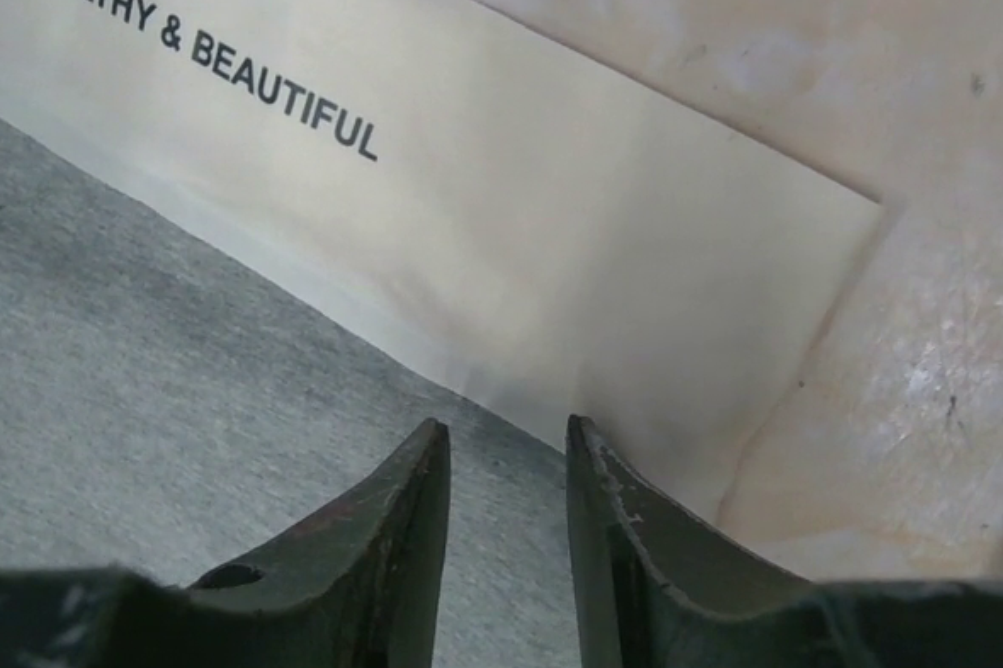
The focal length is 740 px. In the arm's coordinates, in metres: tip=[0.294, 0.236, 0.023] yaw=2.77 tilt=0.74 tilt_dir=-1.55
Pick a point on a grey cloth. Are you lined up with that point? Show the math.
Grey cloth: at (89, 403)
Going straight down, the gripper lands at: (522, 419)
Gap right in the picture ≈ -0.124 m
Gap up in the picture ≈ -0.010 m, after correcting for the viewing angle (in raw pixels, the point is above the landing spot)
Picture right, in the arm's axes = (cos(yaw), sin(yaw)) = (cos(2.77), sin(2.77)) = (-0.932, 0.363)
Picture up, in the arm's axes = (-sin(yaw), cos(yaw)) = (-0.363, -0.932)
Move = gap right × picture right + gap up × picture up = -0.124 × (-0.932, 0.363) + (-0.010) × (-0.363, -0.932) = (0.119, -0.036) m
New position = tip + move = (0.294, 0.236) + (0.119, -0.036) = (0.413, 0.200) m
Distance to move = √(0.119² + (-0.036)²) = 0.124 m
Lined up (within 0.02 m)? 0.124 ≥ 0.02, so no
